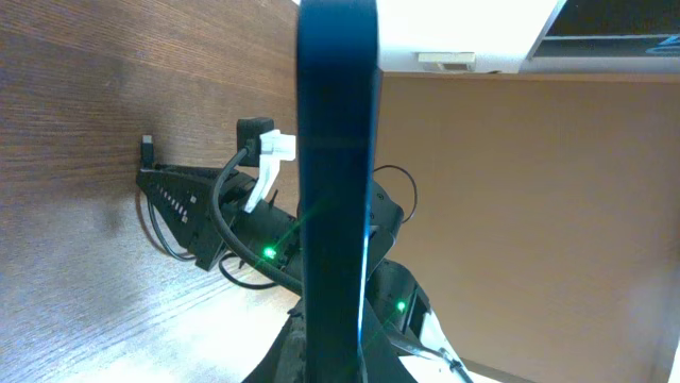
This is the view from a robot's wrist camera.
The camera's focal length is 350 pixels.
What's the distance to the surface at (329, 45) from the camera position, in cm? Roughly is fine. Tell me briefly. Somewhere near 4 cm.
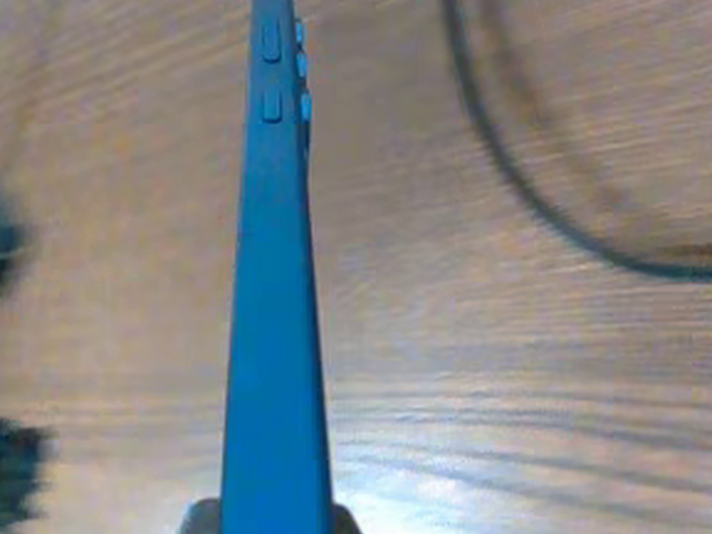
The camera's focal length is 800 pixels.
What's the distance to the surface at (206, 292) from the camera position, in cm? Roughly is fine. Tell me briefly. Somewhere near 34 cm.
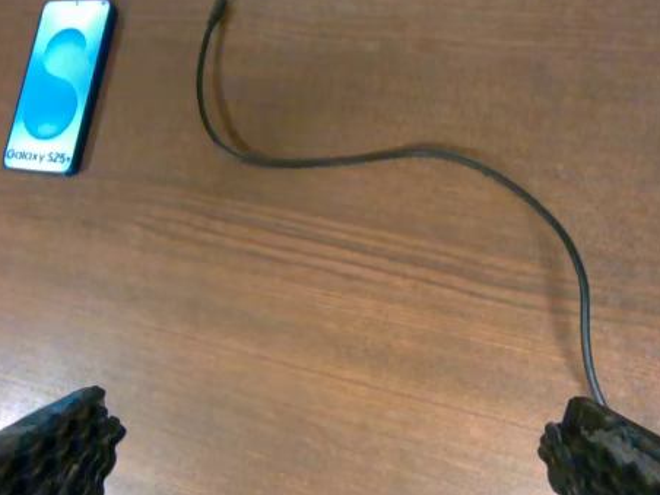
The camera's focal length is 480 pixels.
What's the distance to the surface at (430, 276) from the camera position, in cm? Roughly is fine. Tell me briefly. Somewhere near 31 cm.
